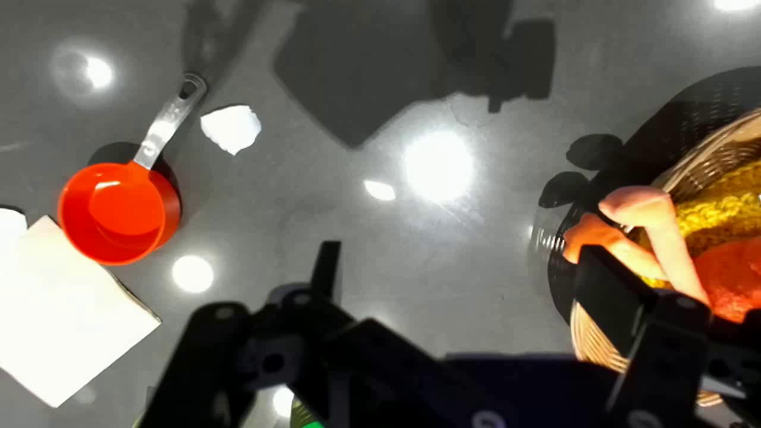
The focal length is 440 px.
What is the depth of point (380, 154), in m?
0.327
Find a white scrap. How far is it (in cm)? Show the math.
Location: (232, 128)
Endpoints: (210, 140), (256, 113)
Size in pixels = √((256 − 210)² + (140 − 113)²) = 53 px
Real size ≈ 4.2 cm
Depth = focal length × real size / size in pixels = 440 × 4.2 / 53 = 34.9 cm
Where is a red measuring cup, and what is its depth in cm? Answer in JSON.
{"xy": [119, 214], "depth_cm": 36.0}
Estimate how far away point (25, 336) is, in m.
0.418
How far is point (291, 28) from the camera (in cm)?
30.1
